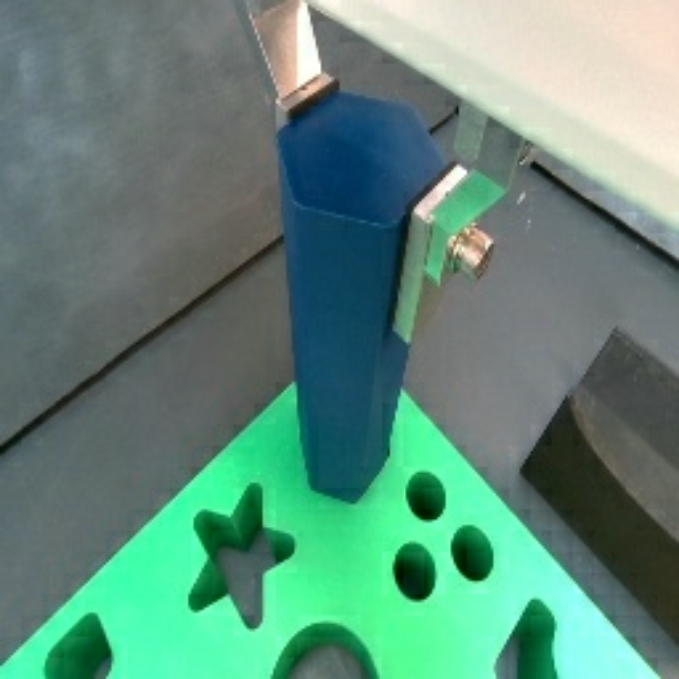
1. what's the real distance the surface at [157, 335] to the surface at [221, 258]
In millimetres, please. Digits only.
73
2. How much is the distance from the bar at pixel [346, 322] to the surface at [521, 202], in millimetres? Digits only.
357
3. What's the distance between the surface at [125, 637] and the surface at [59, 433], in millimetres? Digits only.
158
